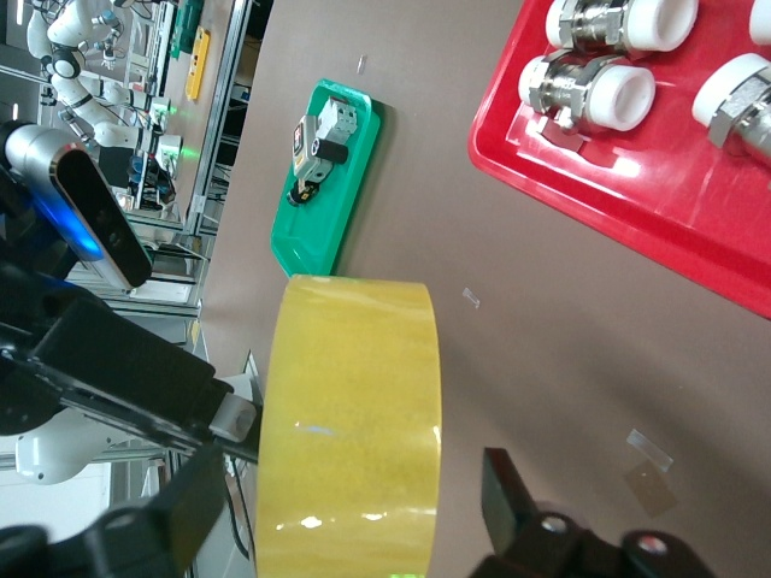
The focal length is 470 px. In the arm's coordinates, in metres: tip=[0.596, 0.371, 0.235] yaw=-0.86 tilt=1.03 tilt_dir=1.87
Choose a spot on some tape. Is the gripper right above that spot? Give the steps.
Tape: at (349, 422)
Going straight down, the gripper lands at: (357, 460)
Offset right in the image ≈ 0.009 m
Offset up in the image ≈ 0.013 m
Image right, in the arm's axes = (cos(yaw), sin(yaw)) = (cos(-0.86), sin(-0.86)) = (0.652, -0.758)
Image up, in the arm's axes = (-sin(yaw), cos(yaw)) = (0.758, 0.652)
Move = offset right × image right + offset up × image up = 0.009 × (0.652, -0.758) + 0.013 × (0.758, 0.652) = (0.016, 0.002) m
Target = tip + move = (0.596, 0.371) + (0.016, 0.002) = (0.612, 0.373) m
Distance to move = √(0.016² + 0.002²) = 0.016 m
Lined up (within 0.02 m)? 0.016 < 0.02, so yes
